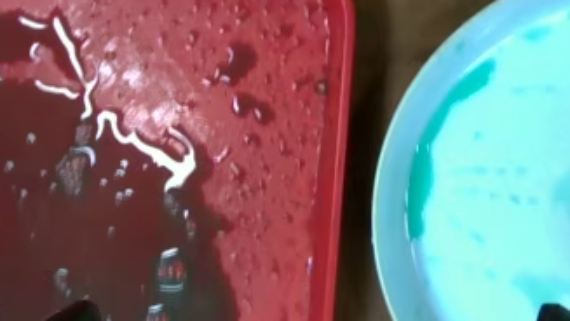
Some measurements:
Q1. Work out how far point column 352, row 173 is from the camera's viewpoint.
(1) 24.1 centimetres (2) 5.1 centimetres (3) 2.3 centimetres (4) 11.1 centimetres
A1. 1

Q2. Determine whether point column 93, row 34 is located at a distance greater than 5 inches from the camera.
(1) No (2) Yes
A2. 2

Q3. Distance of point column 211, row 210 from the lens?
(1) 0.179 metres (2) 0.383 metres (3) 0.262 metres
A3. 3

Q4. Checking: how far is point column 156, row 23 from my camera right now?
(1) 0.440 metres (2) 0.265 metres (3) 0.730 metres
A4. 2

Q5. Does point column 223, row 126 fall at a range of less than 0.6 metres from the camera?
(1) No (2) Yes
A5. 2

